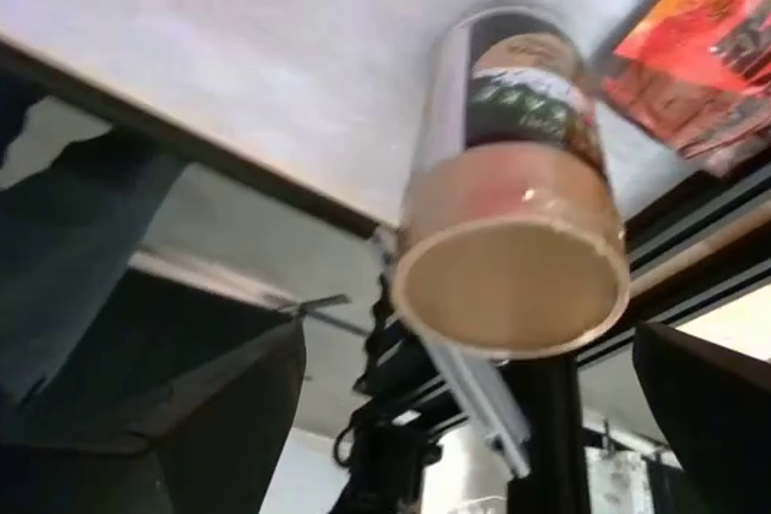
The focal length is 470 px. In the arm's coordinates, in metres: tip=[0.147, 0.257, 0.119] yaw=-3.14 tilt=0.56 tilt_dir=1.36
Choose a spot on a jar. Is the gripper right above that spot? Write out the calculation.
Jar: at (514, 195)
Where the gripper would land: (483, 268)
Error right in the image ≈ 0.005 m
Error up in the image ≈ 0.024 m
Image right, in the arm's axes = (cos(yaw), sin(yaw)) = (cos(-3.14), sin(-3.14)) = (-1.000, -0.002)
Image up, in the arm's axes = (-sin(yaw), cos(yaw)) = (0.002, -1.000)
Move = error right * image right + error up * image up = 0.005 * (-1.000, -0.002) + 0.024 * (0.002, -1.000) = (-0.005, -0.024) m
New position = tip + move = (0.147, 0.257) + (-0.005, -0.024) = (0.142, 0.233) m
Distance to move = sqrt((-0.005)^2 + (-0.024)^2) = 0.025 m
Lined up (within 0.02 m)? 0.025 >= 0.02, so no
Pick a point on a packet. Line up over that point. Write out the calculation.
Packet: at (732, 61)
Where the gripper would land: (483, 268)
Error right in the image ≈ 0.085 m
Error up in the image ≈ 0.007 m
Image right, in the arm's axes = (cos(yaw), sin(yaw)) = (cos(-3.14), sin(-3.14)) = (-1.000, -0.002)
Image up, in the arm's axes = (-sin(yaw), cos(yaw)) = (0.002, -1.000)
Move = error right * image right + error up * image up = 0.085 * (-1.000, -0.002) + 0.007 * (0.002, -1.000) = (-0.085, -0.007) m
New position = tip + move = (0.147, 0.257) + (-0.085, -0.007) = (0.062, 0.250) m
Distance to move = sqrt((-0.085)^2 + (-0.007)^2) = 0.085 m
Already lined up (within 0.02 m)? 0.085 >= 0.02, so no
